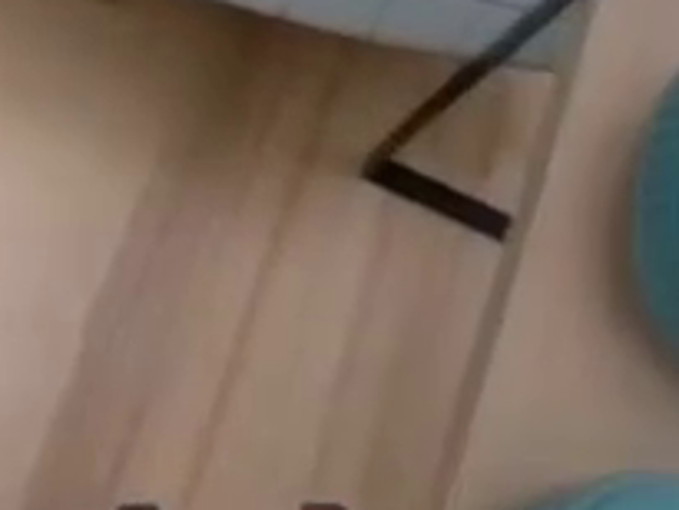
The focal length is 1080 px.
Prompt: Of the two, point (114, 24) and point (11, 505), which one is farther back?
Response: Farther: point (114, 24)

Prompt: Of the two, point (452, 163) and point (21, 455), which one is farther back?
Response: Farther: point (452, 163)

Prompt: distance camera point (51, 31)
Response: Around 0.372 m.

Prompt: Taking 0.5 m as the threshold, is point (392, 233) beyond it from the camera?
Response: No

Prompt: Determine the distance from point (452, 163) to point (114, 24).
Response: Somewhere around 0.134 m.

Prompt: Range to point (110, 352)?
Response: About 0.348 m.

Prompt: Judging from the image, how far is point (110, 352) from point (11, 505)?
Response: Just about 0.060 m.

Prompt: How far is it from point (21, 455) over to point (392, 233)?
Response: Roughly 0.155 m in a straight line.

